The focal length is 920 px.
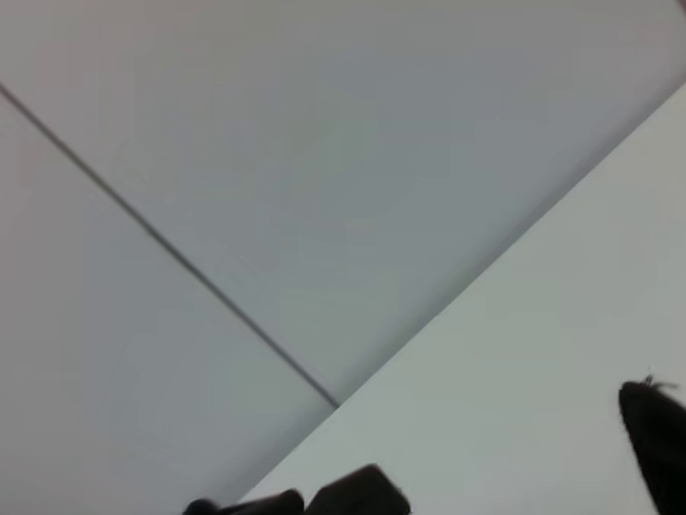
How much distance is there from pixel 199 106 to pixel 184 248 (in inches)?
3.88

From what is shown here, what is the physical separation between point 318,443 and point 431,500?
0.156 meters

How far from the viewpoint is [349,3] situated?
24.84 inches

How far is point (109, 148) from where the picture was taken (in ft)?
2.026

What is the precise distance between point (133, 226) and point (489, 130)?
0.265m

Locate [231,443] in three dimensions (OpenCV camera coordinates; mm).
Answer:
(-85, 142, 704)

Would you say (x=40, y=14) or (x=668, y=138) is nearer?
(x=40, y=14)

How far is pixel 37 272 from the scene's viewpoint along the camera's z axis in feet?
2.062

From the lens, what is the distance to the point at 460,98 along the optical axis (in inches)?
26.48

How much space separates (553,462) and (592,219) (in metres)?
0.219

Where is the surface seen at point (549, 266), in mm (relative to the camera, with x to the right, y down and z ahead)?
(147, 6, 651)

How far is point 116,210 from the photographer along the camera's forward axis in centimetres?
63.0

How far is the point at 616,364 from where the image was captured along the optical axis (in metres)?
0.527

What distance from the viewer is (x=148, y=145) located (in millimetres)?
624

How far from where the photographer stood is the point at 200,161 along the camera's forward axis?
25.02 inches

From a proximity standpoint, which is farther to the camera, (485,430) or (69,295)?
(69,295)

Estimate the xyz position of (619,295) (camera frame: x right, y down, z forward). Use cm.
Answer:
(17.3, 2.4, 57.2)

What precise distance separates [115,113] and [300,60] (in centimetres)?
12.6

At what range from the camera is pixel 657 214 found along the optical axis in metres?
0.607

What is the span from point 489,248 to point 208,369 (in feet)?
0.764
